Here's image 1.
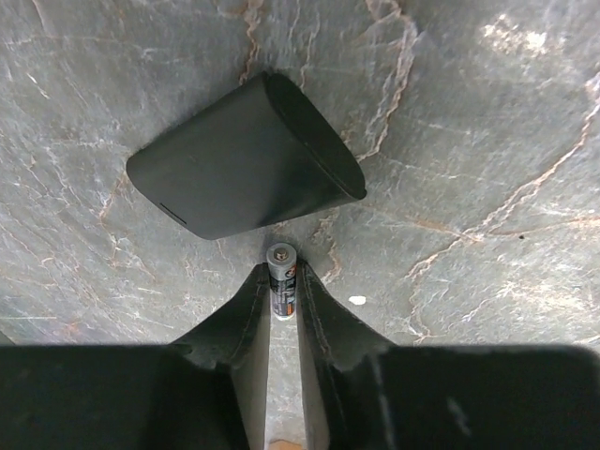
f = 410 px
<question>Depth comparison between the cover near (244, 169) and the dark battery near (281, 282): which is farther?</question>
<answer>dark battery</answer>
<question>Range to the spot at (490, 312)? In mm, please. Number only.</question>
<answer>146</answer>
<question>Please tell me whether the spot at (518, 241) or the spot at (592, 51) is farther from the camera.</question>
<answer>spot at (518, 241)</answer>
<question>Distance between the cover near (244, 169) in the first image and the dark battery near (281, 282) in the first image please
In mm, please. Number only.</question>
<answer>55</answer>
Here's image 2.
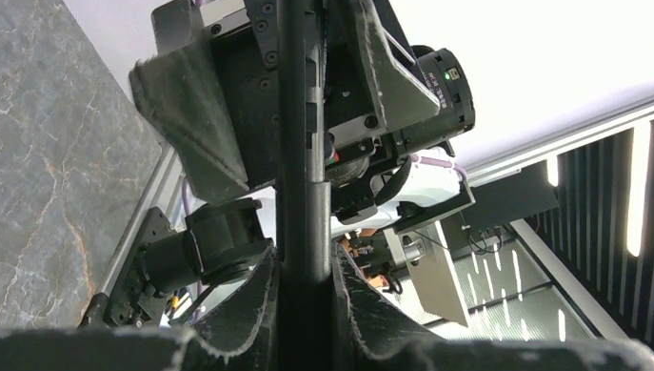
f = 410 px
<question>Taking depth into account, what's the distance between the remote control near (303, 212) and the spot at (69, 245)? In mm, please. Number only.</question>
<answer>371</answer>
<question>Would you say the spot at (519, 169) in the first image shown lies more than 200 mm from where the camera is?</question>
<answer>nope</answer>
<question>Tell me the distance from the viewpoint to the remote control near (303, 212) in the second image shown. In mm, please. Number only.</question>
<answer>100</answer>
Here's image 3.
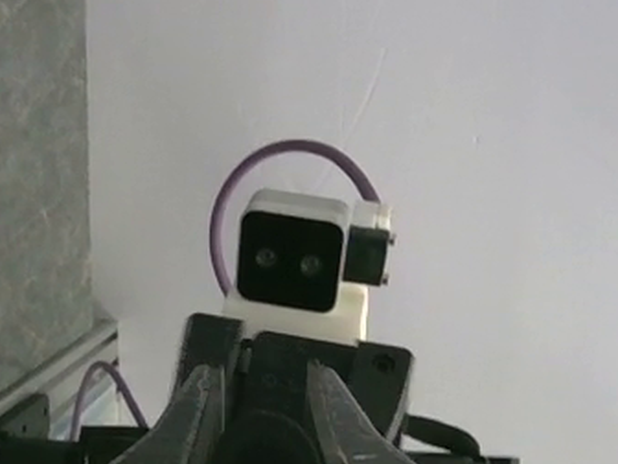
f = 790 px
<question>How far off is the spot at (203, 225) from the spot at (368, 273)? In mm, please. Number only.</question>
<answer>508</answer>
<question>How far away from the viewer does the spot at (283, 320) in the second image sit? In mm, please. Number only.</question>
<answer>99</answer>
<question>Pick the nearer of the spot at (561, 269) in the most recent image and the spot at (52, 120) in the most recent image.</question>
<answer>spot at (52, 120) in the most recent image</answer>
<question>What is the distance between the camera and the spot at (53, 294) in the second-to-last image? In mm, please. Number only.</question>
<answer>337</answer>
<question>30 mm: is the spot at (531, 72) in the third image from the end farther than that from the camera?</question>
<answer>yep</answer>
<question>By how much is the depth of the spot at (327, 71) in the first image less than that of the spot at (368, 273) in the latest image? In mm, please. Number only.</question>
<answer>236</answer>
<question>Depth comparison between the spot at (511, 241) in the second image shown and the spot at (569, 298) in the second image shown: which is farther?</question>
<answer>spot at (511, 241) in the second image shown</answer>
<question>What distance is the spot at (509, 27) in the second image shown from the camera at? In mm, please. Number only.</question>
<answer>700</answer>
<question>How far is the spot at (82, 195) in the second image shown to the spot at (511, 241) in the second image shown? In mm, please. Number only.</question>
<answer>4783</answer>
